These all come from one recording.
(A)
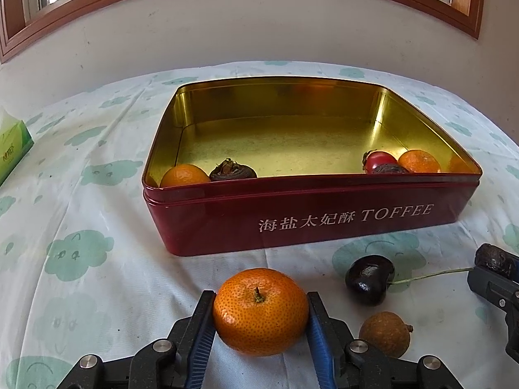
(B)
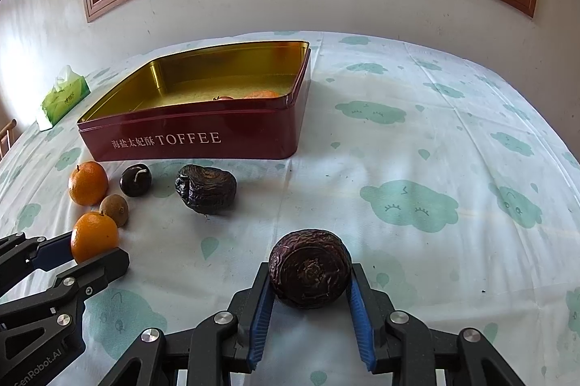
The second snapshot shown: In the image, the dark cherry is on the left.
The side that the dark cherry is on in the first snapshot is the right.
